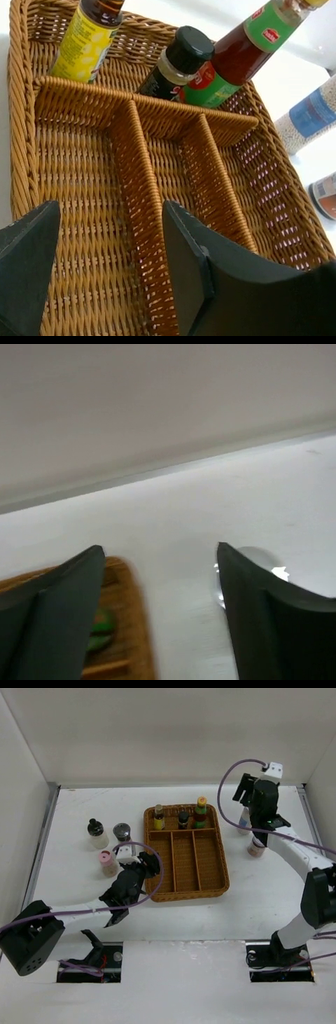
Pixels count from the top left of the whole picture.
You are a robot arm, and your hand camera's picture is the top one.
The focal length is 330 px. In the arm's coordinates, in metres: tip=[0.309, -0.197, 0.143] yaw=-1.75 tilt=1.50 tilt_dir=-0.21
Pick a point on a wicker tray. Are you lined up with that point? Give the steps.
Wicker tray: at (25, 116)
Where the gripper would land if lowered vertically: (38, 282)
Error right in the image ≈ -0.039 m
Error up in the image ≈ 0.102 m
Image right, in the arm's axes = (cos(yaw), sin(yaw)) = (cos(-1.75), sin(-1.75)) = (-0.178, -0.984)
Image up, in the arm's axes = (-sin(yaw), cos(yaw)) = (0.984, -0.178)
Move = error right × image right + error up × image up = -0.039 × (-0.178, -0.984) + 0.102 × (0.984, -0.178) = (0.107, 0.020) m
New position = tip + move = (0.309, -0.197) + (0.107, 0.020) = (0.416, -0.177) m
Distance to move = √(0.107² + 0.020²) = 0.109 m
Lined up (within 0.02 m)? 0.109 ≥ 0.02, so no
